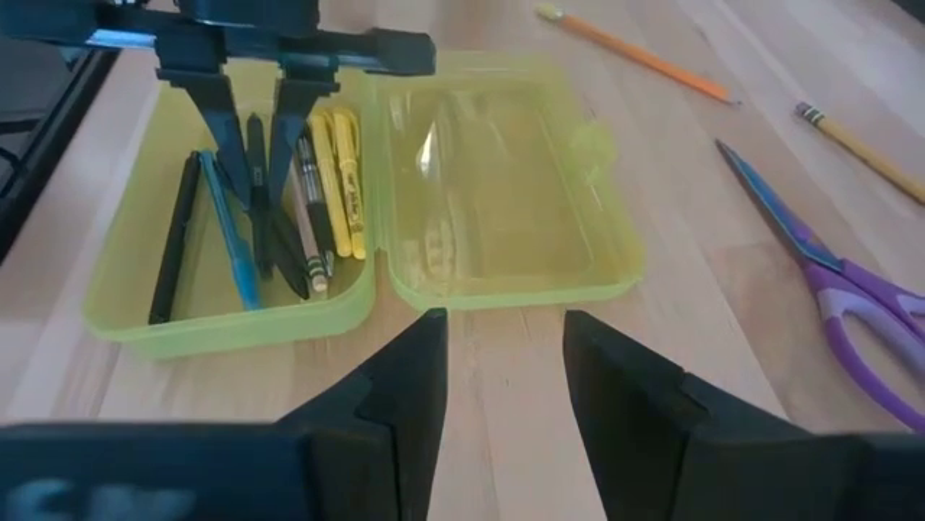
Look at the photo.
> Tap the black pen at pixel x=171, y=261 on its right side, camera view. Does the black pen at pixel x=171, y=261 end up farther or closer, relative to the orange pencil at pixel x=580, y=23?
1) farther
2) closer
1)
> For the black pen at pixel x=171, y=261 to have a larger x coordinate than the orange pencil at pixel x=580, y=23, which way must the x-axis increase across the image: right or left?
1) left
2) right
1)
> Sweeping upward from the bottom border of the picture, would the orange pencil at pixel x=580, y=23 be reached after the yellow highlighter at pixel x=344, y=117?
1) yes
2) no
1)
